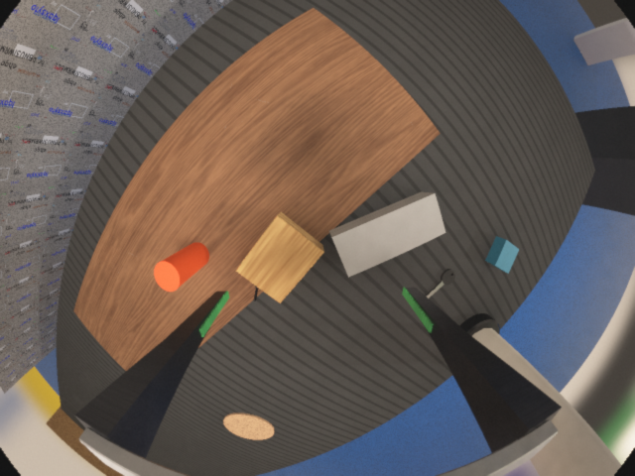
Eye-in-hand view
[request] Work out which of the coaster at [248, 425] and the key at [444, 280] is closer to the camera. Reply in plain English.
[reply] The nearer to the camera, of the coaster at [248, 425] and the key at [444, 280], is the key.
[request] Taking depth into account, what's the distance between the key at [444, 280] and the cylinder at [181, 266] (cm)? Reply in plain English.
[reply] The distance separating the key at [444, 280] and the cylinder at [181, 266] is roughly 28.3 cm.
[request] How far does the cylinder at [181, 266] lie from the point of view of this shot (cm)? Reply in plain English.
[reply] Relative to the camera, the cylinder at [181, 266] sits at a depth of 18.0 cm.
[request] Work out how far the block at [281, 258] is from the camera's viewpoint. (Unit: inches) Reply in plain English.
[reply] Measured from the camera, the block at [281, 258] is 8.4 in away.
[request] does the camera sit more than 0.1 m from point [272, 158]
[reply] yes
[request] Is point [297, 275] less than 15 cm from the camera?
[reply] no
